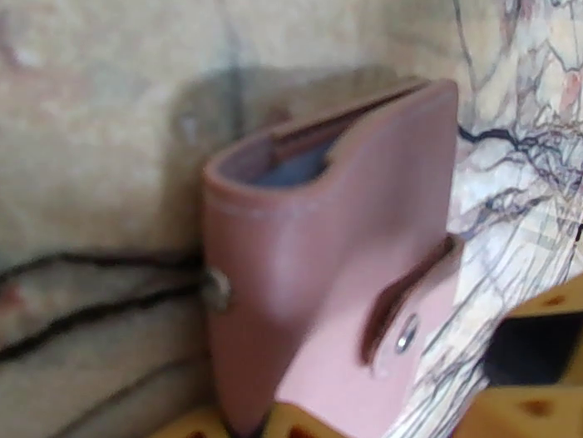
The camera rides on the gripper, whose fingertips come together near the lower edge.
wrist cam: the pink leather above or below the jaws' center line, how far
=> up: 3cm
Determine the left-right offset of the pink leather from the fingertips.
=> right: 2cm
